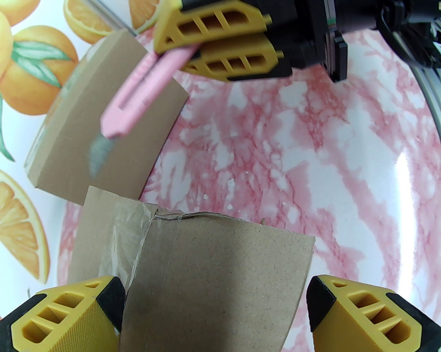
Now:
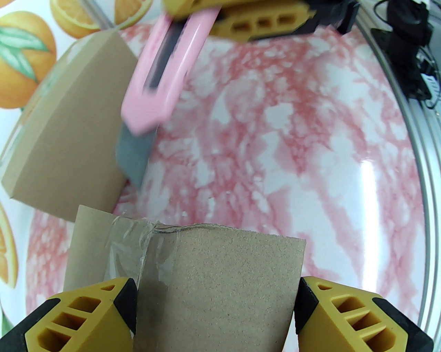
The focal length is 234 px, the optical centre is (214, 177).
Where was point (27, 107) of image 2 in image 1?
[51, 109]
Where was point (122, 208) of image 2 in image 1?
[147, 196]
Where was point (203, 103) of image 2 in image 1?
[220, 91]
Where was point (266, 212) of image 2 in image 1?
[285, 189]
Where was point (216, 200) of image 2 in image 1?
[236, 181]
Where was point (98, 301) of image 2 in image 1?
on the gripper
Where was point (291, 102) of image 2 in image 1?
[305, 81]
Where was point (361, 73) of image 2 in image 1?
[372, 46]
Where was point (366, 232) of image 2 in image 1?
[390, 206]
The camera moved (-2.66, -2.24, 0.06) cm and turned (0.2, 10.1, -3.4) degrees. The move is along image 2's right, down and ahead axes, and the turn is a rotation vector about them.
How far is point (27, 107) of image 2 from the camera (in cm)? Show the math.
In image 1: (51, 109)
Lens distortion: too large to triangulate
Depth ≈ 22.5 cm
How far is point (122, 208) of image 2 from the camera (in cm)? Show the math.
In image 1: (147, 196)
Lens distortion: too large to triangulate
Depth ≈ 31.7 cm
